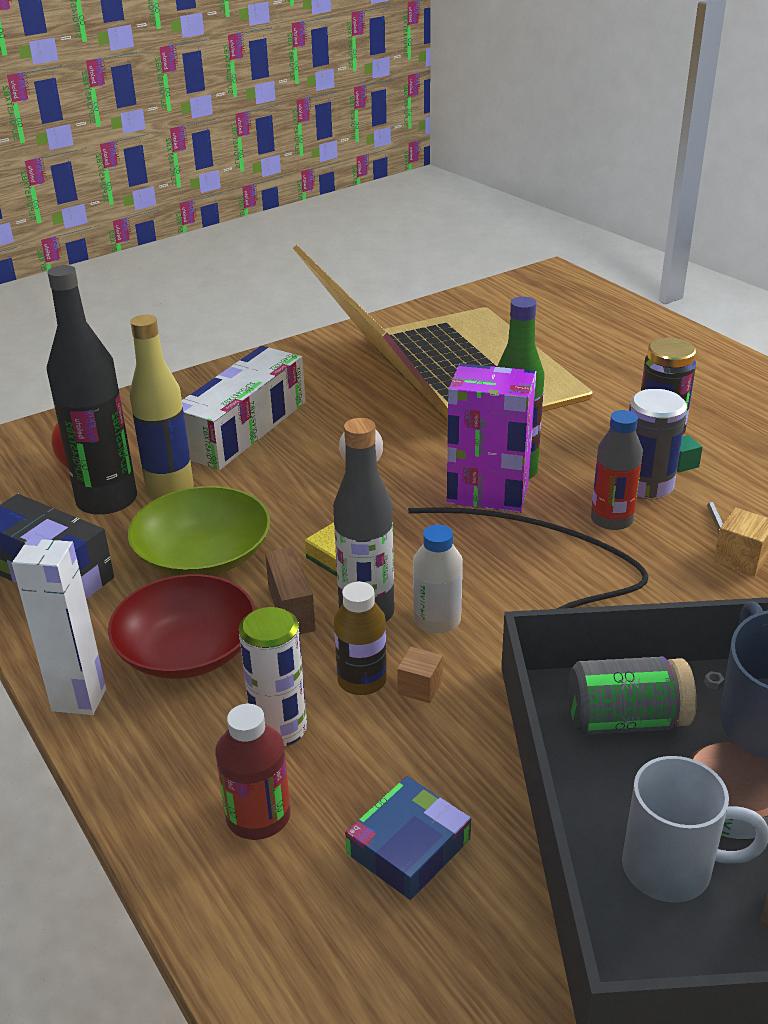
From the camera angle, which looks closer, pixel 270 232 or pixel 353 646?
pixel 353 646

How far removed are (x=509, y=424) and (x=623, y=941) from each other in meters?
0.60

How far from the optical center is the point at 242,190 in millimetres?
4315

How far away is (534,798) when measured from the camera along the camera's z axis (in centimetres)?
95.5

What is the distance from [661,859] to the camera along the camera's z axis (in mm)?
869

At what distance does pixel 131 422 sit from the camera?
1.54 metres

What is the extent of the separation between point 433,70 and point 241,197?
1010mm

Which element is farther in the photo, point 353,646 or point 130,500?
point 130,500

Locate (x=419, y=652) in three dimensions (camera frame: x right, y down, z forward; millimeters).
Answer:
(35, 139, 1095)

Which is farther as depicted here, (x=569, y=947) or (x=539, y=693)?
(x=539, y=693)

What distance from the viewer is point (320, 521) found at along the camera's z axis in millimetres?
1338

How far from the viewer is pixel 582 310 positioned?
1803 mm

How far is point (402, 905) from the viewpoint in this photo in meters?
0.90

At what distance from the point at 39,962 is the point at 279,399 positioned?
96.7 centimetres

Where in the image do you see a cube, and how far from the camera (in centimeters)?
(743, 542), 122.2 centimeters

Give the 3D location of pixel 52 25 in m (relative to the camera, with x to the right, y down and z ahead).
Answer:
(-1.074, -1.576, 3.596)

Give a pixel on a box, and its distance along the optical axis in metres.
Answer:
[60,625], 1.016 metres

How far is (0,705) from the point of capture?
2191mm

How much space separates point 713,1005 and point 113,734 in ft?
1.91
